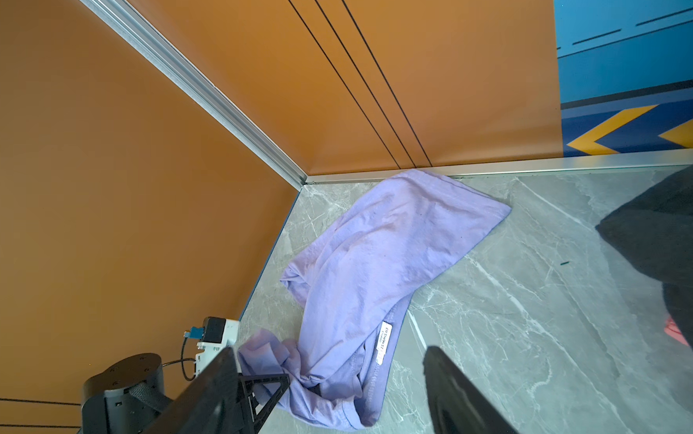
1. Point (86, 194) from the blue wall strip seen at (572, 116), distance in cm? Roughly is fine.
78 cm
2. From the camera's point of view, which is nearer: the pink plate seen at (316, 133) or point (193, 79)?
I don't see a pink plate.
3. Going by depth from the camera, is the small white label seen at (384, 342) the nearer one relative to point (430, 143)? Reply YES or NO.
YES
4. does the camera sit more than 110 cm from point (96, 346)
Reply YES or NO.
NO
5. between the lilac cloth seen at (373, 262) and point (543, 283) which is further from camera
the lilac cloth seen at (373, 262)
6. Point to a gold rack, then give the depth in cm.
I don't see any gold rack in this image.
